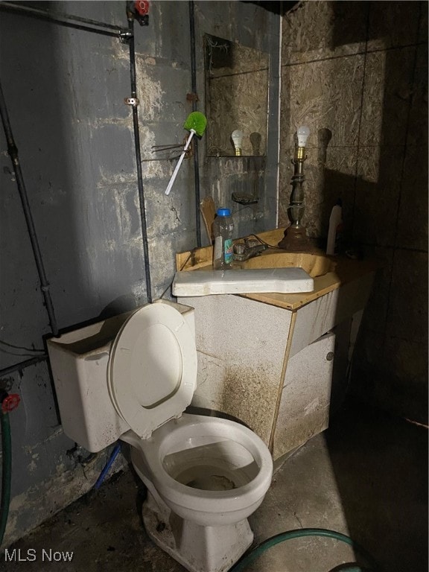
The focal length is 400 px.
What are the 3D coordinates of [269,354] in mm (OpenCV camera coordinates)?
(205, 257, 1502)

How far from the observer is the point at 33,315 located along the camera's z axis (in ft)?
4.32

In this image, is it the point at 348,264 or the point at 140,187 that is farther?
the point at 348,264

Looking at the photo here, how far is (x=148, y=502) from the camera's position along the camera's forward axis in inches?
58.9

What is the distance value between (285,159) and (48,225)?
1.34 m

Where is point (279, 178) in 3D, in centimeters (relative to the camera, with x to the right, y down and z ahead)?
(36, -59, 220)

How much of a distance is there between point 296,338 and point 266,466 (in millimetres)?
449

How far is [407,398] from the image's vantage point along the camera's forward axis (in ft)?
6.49

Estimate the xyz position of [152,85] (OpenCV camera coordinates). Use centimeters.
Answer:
(-23, -75, 150)

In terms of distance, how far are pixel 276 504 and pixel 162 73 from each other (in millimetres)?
1723

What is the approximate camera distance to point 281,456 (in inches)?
68.8

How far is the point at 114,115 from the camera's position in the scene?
4.58 feet

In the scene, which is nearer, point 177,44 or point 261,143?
point 177,44

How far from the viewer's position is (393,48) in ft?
5.56

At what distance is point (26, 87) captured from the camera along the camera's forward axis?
1.17m

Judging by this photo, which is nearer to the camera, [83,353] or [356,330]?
[83,353]

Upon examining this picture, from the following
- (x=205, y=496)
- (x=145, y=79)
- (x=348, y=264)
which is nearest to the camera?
(x=205, y=496)

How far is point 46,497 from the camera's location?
1469mm

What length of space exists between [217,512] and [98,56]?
145cm

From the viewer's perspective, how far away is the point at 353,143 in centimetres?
190

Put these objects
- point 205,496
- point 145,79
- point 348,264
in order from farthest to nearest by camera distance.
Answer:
point 348,264 → point 145,79 → point 205,496

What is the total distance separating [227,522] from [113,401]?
486 millimetres

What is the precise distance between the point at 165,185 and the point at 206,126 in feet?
1.12
